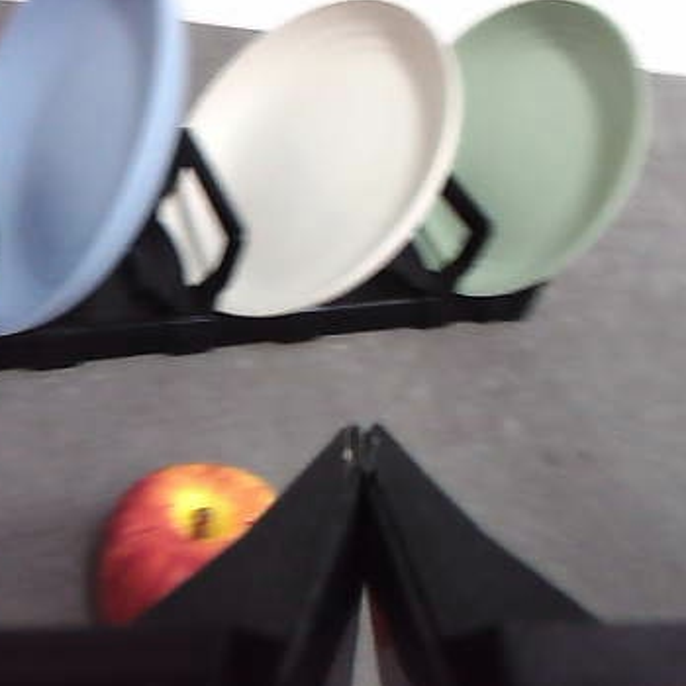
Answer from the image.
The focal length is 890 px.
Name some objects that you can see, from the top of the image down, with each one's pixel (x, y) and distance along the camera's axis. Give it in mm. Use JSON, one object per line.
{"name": "white plate", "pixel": [334, 132], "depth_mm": 521}
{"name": "red apple", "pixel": [175, 520], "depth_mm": 328}

